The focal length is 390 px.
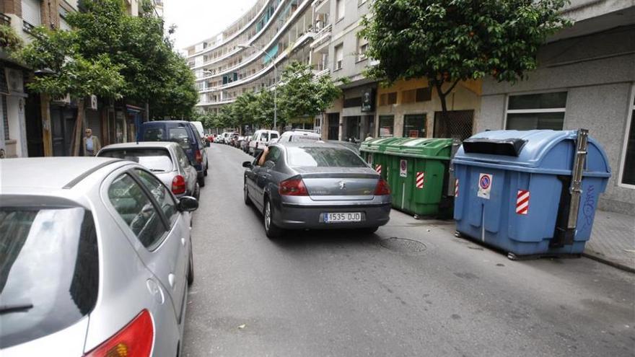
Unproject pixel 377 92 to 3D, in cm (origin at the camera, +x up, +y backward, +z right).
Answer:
(455, -2048, 316)

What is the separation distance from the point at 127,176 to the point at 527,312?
380cm

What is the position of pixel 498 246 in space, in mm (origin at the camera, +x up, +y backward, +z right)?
(-1008, -5738, 2696)

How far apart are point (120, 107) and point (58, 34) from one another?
584 inches

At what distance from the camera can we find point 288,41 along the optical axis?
43.8 metres

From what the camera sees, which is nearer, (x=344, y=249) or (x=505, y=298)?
(x=505, y=298)

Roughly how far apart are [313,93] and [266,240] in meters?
17.9

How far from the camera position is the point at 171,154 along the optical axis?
22.4ft

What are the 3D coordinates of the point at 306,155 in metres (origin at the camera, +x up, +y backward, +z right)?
(0.37, -6.20, -0.18)

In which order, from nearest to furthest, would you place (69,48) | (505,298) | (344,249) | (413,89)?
(505,298)
(344,249)
(69,48)
(413,89)

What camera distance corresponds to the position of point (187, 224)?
4031mm

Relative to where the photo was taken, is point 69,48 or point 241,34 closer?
point 69,48

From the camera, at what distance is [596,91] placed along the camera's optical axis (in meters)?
9.29

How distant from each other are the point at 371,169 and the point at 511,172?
6.50 ft

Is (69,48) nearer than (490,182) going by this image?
No

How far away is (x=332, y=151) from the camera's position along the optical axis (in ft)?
21.3

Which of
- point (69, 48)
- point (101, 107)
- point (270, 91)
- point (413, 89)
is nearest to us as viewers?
point (69, 48)

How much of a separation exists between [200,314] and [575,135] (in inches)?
203

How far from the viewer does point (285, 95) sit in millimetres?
24688

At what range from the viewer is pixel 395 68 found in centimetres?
1055

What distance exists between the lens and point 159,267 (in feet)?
7.14

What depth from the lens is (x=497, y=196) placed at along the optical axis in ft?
18.6

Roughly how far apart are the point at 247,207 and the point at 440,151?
433 cm
